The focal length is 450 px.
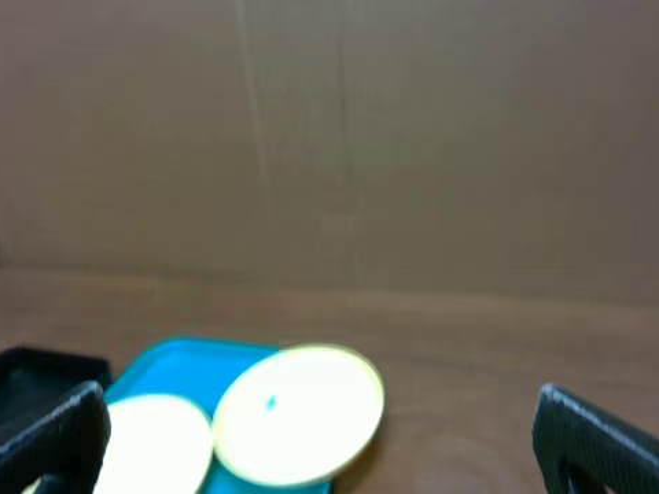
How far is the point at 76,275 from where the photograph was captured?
35.10 inches

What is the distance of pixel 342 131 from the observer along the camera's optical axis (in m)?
0.635

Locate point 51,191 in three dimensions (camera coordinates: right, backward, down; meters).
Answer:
(-0.538, -0.842, -0.108)

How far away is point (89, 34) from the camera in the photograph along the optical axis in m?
0.672

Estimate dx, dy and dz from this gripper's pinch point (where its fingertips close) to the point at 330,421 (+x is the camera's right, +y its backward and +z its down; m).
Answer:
(0.003, -0.386, 0.155)

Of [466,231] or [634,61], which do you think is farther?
[466,231]

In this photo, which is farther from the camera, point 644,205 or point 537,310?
point 537,310

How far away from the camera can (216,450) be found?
442 millimetres

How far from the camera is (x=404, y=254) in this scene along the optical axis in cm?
69.4

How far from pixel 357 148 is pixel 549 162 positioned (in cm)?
25.4

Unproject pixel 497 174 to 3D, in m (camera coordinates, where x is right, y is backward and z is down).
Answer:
(0.227, -0.605, -0.097)

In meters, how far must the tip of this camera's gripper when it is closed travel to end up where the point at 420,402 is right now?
0.445

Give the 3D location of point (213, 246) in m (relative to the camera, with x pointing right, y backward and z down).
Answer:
(-0.207, -0.789, -0.001)

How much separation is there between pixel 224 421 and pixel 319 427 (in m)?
0.102

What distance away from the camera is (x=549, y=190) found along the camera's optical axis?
596 mm

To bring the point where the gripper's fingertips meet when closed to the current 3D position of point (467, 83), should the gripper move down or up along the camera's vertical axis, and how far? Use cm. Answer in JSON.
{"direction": "up", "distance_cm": 24.2}

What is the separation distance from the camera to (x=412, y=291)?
0.710 m

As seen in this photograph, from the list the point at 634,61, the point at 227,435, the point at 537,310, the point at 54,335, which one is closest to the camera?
the point at 227,435

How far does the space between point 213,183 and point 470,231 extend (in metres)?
0.412

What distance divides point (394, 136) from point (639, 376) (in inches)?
16.19

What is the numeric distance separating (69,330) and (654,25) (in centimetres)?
89.4

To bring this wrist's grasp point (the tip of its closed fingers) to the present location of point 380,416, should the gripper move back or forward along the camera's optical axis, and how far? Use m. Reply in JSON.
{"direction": "forward", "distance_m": 0.398}

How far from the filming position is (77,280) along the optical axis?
86.6 centimetres

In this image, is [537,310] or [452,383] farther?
[537,310]

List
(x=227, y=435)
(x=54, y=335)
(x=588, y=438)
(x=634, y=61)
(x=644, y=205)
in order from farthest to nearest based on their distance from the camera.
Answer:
1. (x=54, y=335)
2. (x=644, y=205)
3. (x=634, y=61)
4. (x=227, y=435)
5. (x=588, y=438)

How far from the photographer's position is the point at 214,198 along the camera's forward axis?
0.745 metres

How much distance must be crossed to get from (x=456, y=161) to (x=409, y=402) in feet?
1.059
